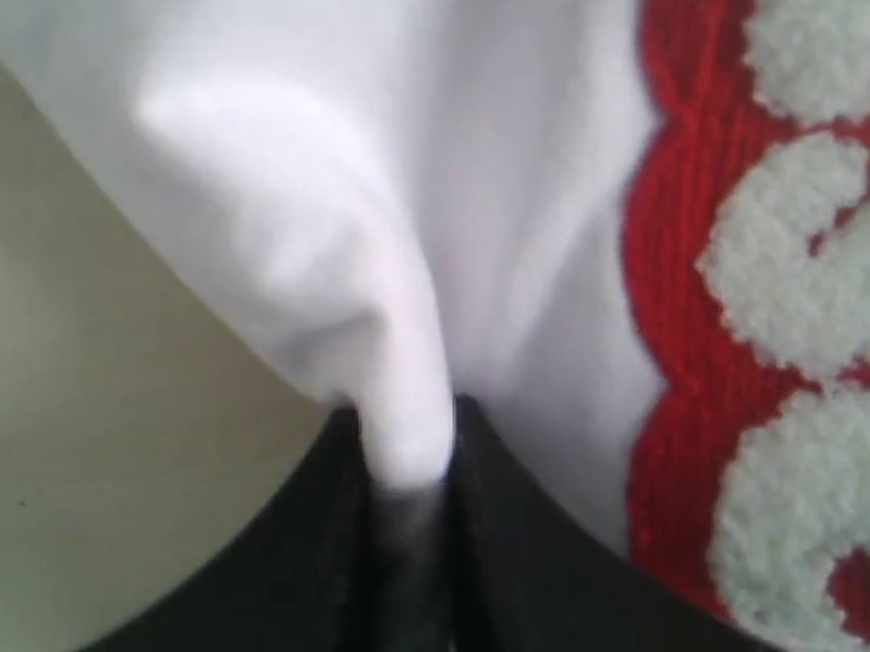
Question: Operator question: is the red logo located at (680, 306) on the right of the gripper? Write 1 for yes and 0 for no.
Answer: 1

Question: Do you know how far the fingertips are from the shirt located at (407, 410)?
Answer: About 0.021 metres

